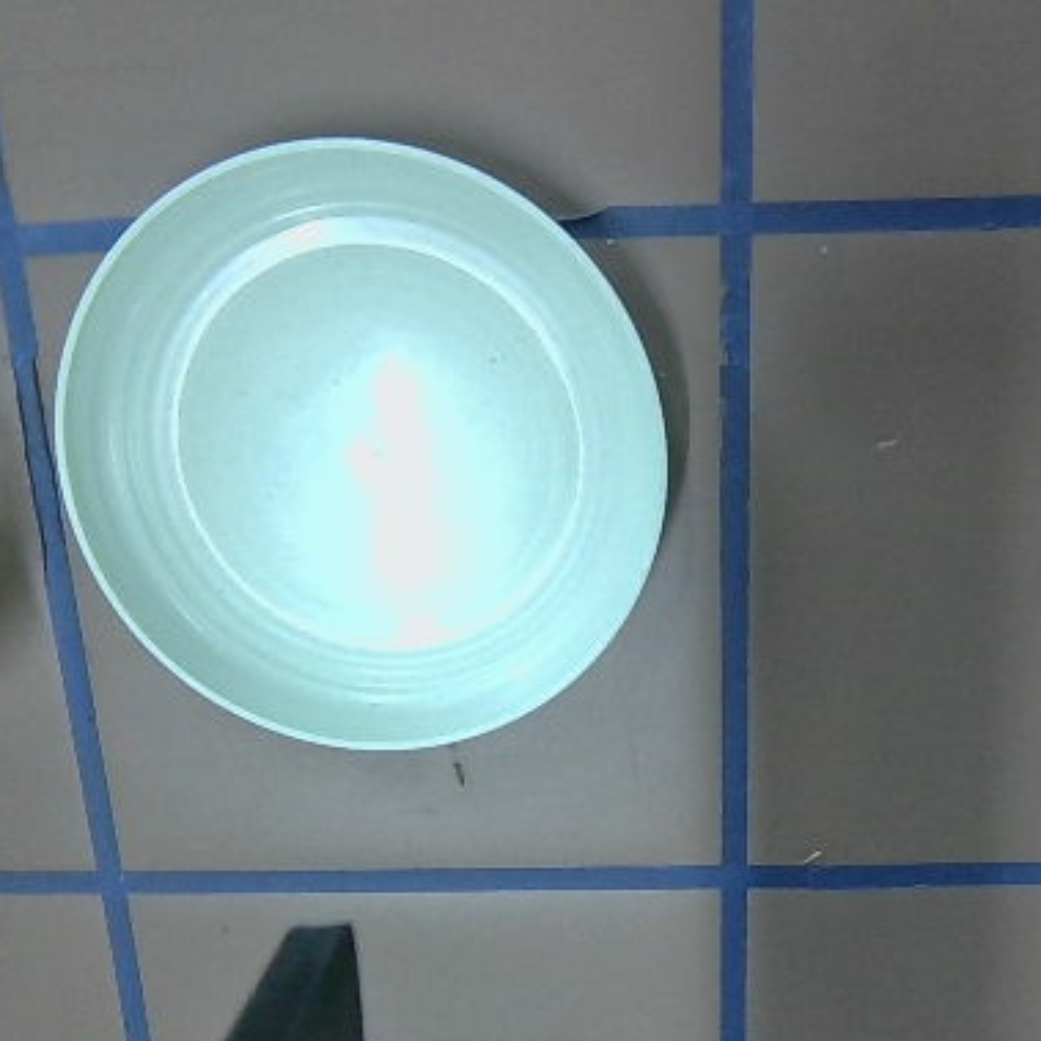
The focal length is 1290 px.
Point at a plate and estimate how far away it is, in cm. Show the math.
Pixel: (363, 432)
Edges: (56, 444), (663, 444)
Span in the image = 663 - 56 = 607 px
True span ≈ 19.5 cm
Distance from the camera = focal length * true span / span in the image = 1290 * 19.5 / 607 = 41.4 cm
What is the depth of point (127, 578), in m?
0.43
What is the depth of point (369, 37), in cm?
39.4
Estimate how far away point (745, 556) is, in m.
0.45
